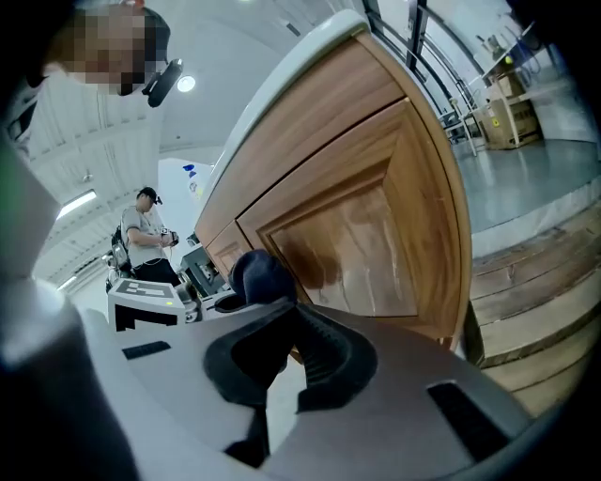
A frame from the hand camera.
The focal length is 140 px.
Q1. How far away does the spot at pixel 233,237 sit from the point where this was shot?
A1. Close to 0.271 m.

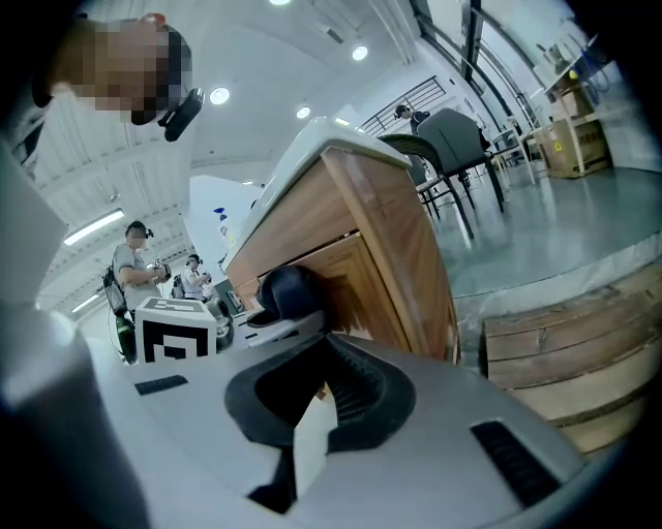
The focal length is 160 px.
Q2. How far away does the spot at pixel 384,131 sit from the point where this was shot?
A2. Close to 4.245 m.

